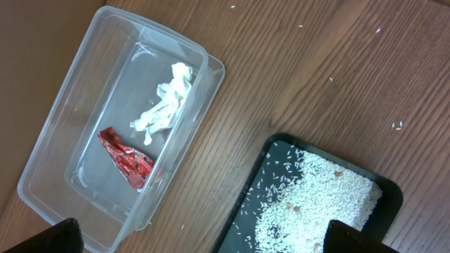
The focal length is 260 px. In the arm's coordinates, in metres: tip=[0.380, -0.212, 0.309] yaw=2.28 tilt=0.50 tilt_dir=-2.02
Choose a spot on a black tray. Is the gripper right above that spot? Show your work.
Black tray: at (389, 204)
Going straight down, the gripper lands at: (245, 166)
Gap right in the image ≈ 0.193 m
Gap up in the image ≈ -0.046 m
Image right, in the arm's axes = (cos(yaw), sin(yaw)) = (cos(2.28), sin(2.28)) = (-0.651, 0.759)
Image up, in the arm's axes = (-sin(yaw), cos(yaw)) = (-0.759, -0.651)
Move = gap right × image right + gap up × image up = 0.193 × (-0.651, 0.759) + (-0.046) × (-0.759, -0.651) = (-0.091, 0.176) m
New position = tip + move = (0.380, -0.212) + (-0.091, 0.176) = (0.289, -0.036) m
Length of the move = √((-0.091)² + 0.176²) = 0.198 m
Lined up (within 0.02 m)? 0.198 ≥ 0.02, so no
